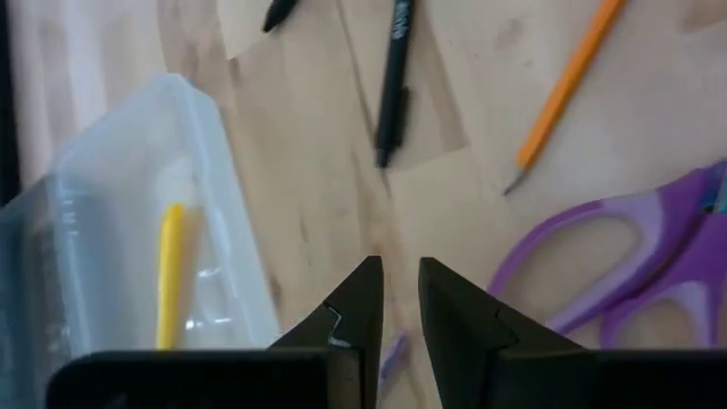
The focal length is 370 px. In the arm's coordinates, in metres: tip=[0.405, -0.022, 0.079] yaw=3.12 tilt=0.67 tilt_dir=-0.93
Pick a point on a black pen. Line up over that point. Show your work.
Black pen: at (394, 94)
Going straight down, the gripper lands at: (457, 271)
Error right in the image ~ -0.024 m
Error up in the image ~ 0.089 m
Image right, in the arm's axes = (cos(yaw), sin(yaw)) = (cos(3.12), sin(3.12)) = (-1.000, 0.022)
Image up, in the arm's axes = (-sin(yaw), cos(yaw)) = (-0.022, -1.000)
Move = error right * image right + error up * image up = -0.024 * (-1.000, 0.022) + 0.089 * (-0.022, -1.000) = (0.022, -0.090) m
Target = tip + move = (0.405, -0.022) + (0.022, -0.090) = (0.427, -0.112) m
Length of the move = sqrt(0.022**2 + (-0.090)**2) = 0.093 m
Lined up to begin with (within 0.02 m)? 0.093 >= 0.02, so no
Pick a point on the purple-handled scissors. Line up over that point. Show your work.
Purple-handled scissors: at (673, 270)
Going straight down, the gripper lands at: (457, 271)
Error right in the image ~ 0.081 m
Error up in the image ~ 0.000 m
Image right, in the arm's axes = (cos(yaw), sin(yaw)) = (cos(3.12), sin(3.12)) = (-1.000, 0.022)
Image up, in the arm's axes = (-sin(yaw), cos(yaw)) = (-0.022, -1.000)
Move = error right * image right + error up * image up = 0.081 * (-1.000, 0.022) + 0.000 * (-0.022, -1.000) = (-0.081, 0.002) m
Target = tip + move = (0.405, -0.022) + (-0.081, 0.002) = (0.324, -0.020) m
Length of the move = sqrt((-0.081)**2 + 0.002**2) = 0.081 m
Lined up to begin with (within 0.02 m)? 0.081 >= 0.02, so no
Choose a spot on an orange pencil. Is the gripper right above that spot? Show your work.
Orange pencil: at (551, 113)
Going straight down, the gripper lands at: (457, 271)
Error right in the image ~ 0.046 m
Error up in the image ~ 0.067 m
Image right, in the arm's axes = (cos(yaw), sin(yaw)) = (cos(3.12), sin(3.12)) = (-1.000, 0.022)
Image up, in the arm's axes = (-sin(yaw), cos(yaw)) = (-0.022, -1.000)
Move = error right * image right + error up * image up = 0.046 * (-1.000, 0.022) + 0.067 * (-0.022, -1.000) = (-0.047, -0.066) m
Target = tip + move = (0.405, -0.022) + (-0.047, -0.066) = (0.358, -0.088) m
Length of the move = sqrt((-0.047)**2 + (-0.066)**2) = 0.081 m
Lined up (within 0.02 m)? 0.081 >= 0.02, so no
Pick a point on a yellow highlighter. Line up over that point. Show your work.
Yellow highlighter: at (173, 223)
Going straight down, the gripper lands at: (457, 271)
Error right in the image ~ -0.176 m
Error up in the image ~ 0.030 m
Image right, in the arm's axes = (cos(yaw), sin(yaw)) = (cos(3.12), sin(3.12)) = (-1.000, 0.022)
Image up, in the arm's axes = (-sin(yaw), cos(yaw)) = (-0.022, -1.000)
Move = error right * image right + error up * image up = -0.176 * (-1.000, 0.022) + 0.030 * (-0.022, -1.000) = (0.175, -0.034) m
Target = tip + move = (0.405, -0.022) + (0.175, -0.034) = (0.580, -0.056) m
Length of the move = sqrt(0.175**2 + (-0.034)**2) = 0.178 m
Lined up to begin with (within 0.02 m)? 0.178 >= 0.02, so no
